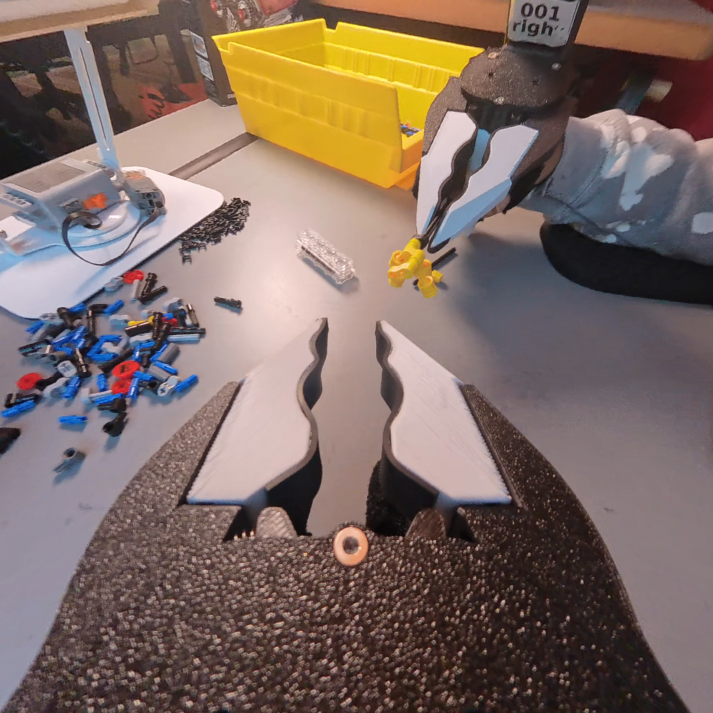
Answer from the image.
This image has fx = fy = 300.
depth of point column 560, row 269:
300 mm
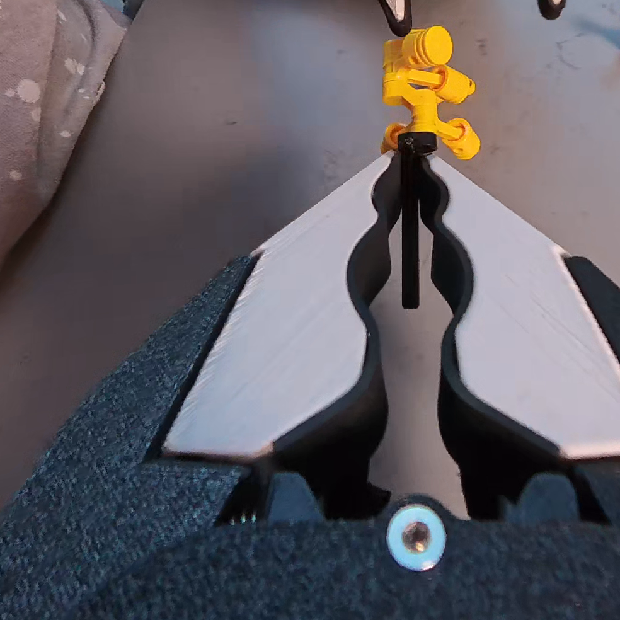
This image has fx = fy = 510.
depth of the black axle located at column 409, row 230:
140 mm
